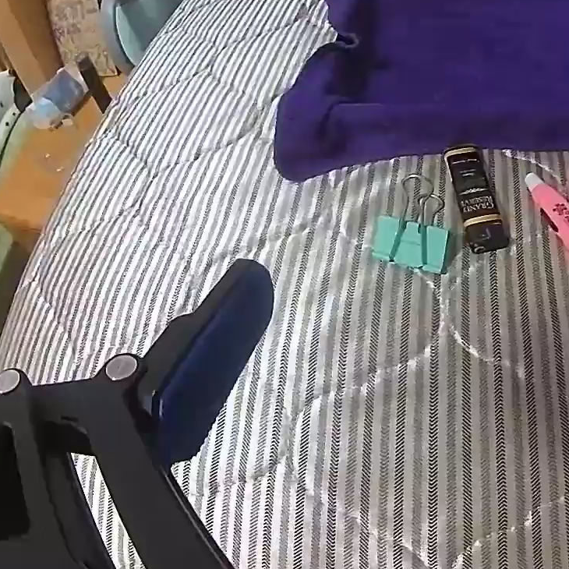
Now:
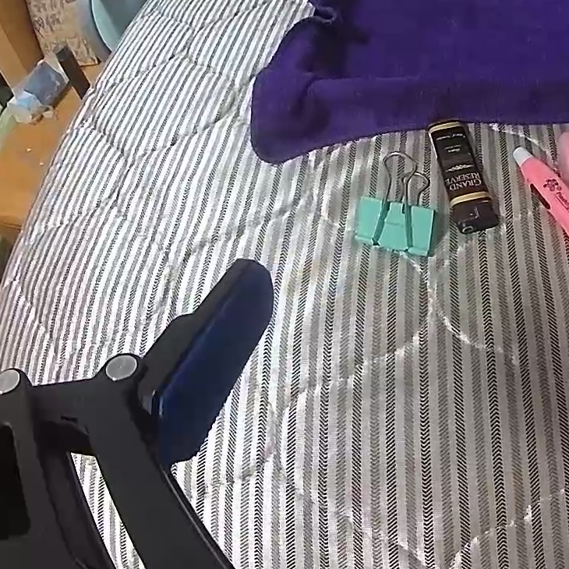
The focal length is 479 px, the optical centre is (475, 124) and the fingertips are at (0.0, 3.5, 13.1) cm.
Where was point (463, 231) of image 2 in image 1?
[475, 250]
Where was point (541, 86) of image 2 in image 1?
[553, 115]
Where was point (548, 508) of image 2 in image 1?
[548, 514]
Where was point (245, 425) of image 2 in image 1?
[260, 428]
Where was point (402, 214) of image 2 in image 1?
[418, 233]
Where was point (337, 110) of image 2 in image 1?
[357, 133]
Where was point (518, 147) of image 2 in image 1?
[530, 173]
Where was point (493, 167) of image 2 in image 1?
[506, 191]
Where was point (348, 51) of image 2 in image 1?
[369, 77]
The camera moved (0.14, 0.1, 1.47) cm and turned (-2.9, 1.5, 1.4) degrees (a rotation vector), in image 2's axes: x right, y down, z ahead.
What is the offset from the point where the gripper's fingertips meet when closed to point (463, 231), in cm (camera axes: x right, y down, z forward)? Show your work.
Same point in image 1: (475, 250)
Lens distortion: small
With the camera's turn undone = (475, 250) rotated by (2.9, -1.5, -1.4) degrees = (465, 225)
Parallax in y = 225 - 231 = -6 px, too small to triangulate
Depth: about 25.7 cm
Right of the camera = (x - centre x) * depth / focal length = (463 - 475) * 25.7 / 479 = -0.6 cm
Down from the camera = (y - centre y) * depth / focal length = (231 - 124) * 25.7 / 479 = 5.7 cm
Offset = (right, down, depth) - fingertips = (-0.6, 5.7, 25.7) - (0.0, 3.5, 13.1) = (-0.6, 2.2, 12.6) cm
Between the fingers? no
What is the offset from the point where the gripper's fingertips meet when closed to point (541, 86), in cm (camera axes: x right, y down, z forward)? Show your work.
Same point in image 1: (553, 115)
Lens distortion: small
With the camera's turn undone = (553, 115) rotated by (2.9, -1.5, -1.4) degrees = (540, 89)
Parallax in y = 89 - 86 = 3 px, too small to triangulate
Depth: about 29.0 cm
Right of the camera = (x - centre x) * depth / focal length = (541 - 475) * 29.0 / 479 = 4.0 cm
Down from the camera = (y - centre y) * depth / focal length = (86 - 124) * 29.0 / 479 = -2.3 cm
Offset = (right, down, depth) - fingertips = (4.0, -2.3, 29.0) - (0.0, 3.5, 13.1) = (4.0, -5.8, 15.9) cm
Between the fingers? no
